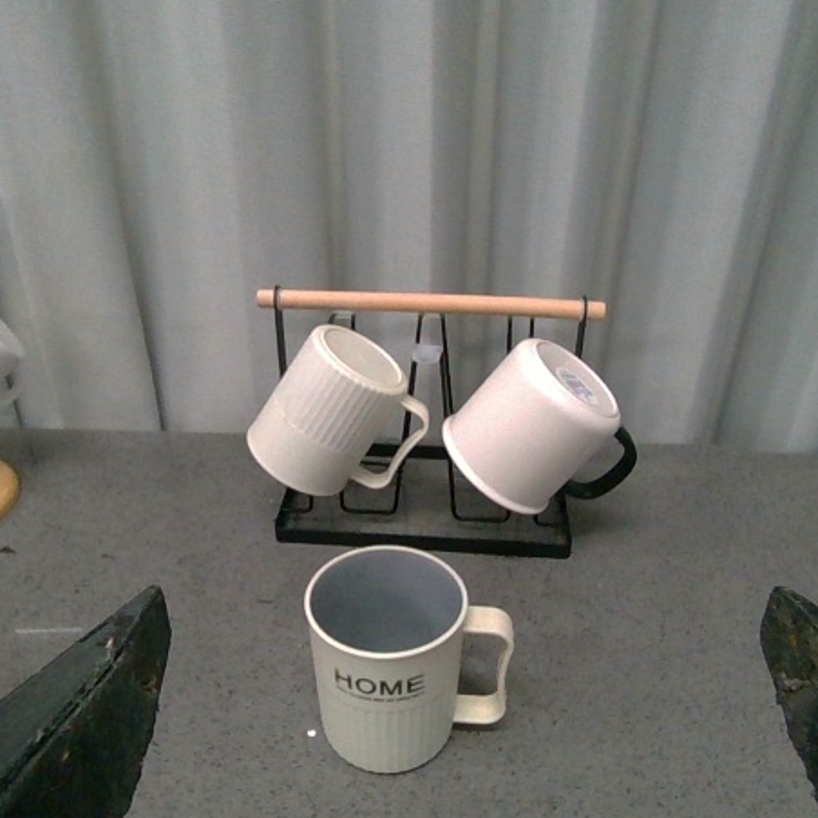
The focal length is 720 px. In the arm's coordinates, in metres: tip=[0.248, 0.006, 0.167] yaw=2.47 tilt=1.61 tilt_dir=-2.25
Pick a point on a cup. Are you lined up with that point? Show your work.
Cup: at (388, 661)
Spot straight below the gripper: below the image
Offset right in the image ≈ -0.016 m
Offset up in the image ≈ 0.173 m
Image right, in the arm's axes = (cos(yaw), sin(yaw)) = (cos(2.47), sin(2.47)) = (-0.783, 0.622)
Image up, in the arm's axes = (-sin(yaw), cos(yaw)) = (-0.622, -0.783)
Move = offset right × image right + offset up × image up = -0.016 × (-0.783, 0.622) + 0.173 × (-0.622, -0.783) = (-0.095, -0.145) m
New position = tip + move = (0.248, 0.006) + (-0.095, -0.145) = (0.153, -0.139) m
Distance to move = √((-0.095)² + (-0.145)²) = 0.173 m
Lined up (within 0.02 m)? 0.173 ≥ 0.02, so no
